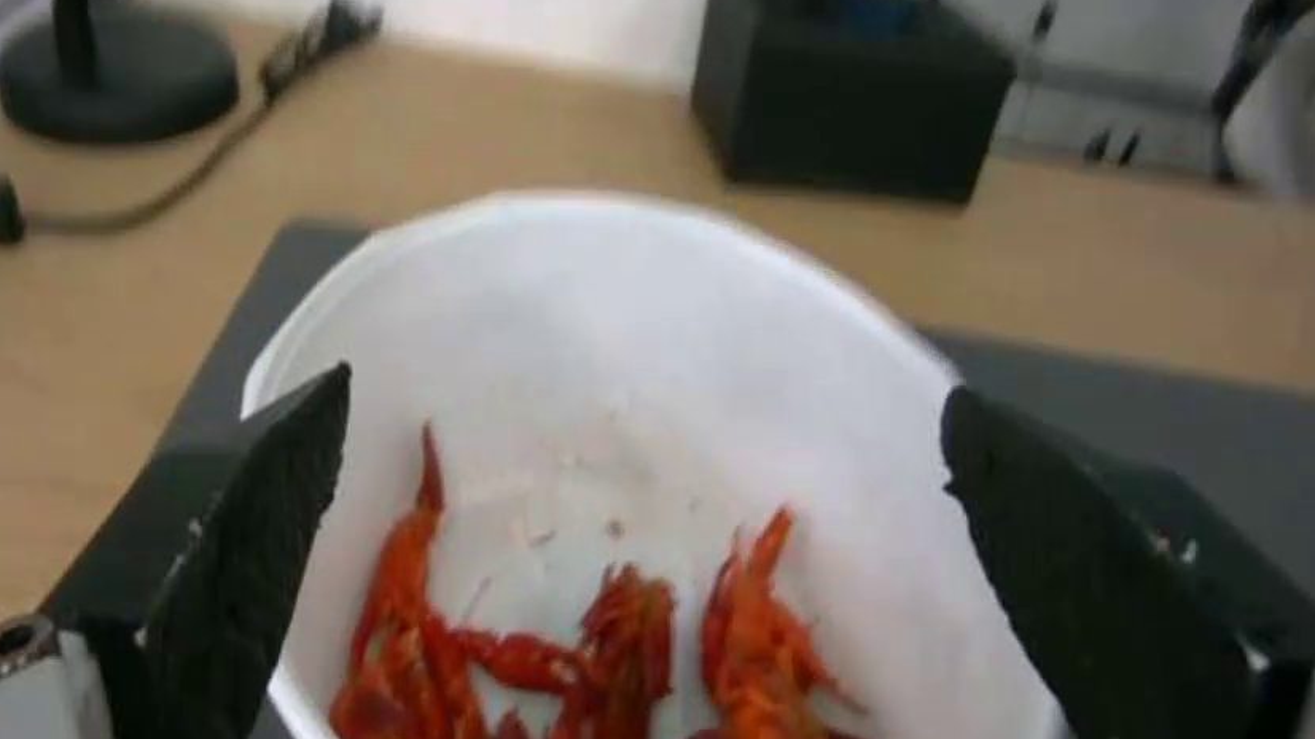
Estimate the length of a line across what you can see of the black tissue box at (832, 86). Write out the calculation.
Actual span ≈ 22.8 cm
Opposite edges: (698, 64), (996, 114)
Span in the image = sqrt((996 - 698)^2 + (114 - 64)^2) = 302 px
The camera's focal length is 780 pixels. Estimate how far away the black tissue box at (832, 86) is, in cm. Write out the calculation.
Depth = focal length * actual span / span in the image = 780 * 22.8 / 302 = 58.9 cm
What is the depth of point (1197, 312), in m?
0.556
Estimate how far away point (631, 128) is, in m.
0.633
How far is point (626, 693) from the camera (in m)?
0.270
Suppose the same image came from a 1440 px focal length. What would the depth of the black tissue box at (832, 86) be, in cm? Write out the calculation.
Depth = focal length * actual span / span in the image = 1440 * 22.8 / 302 = 108.7 cm
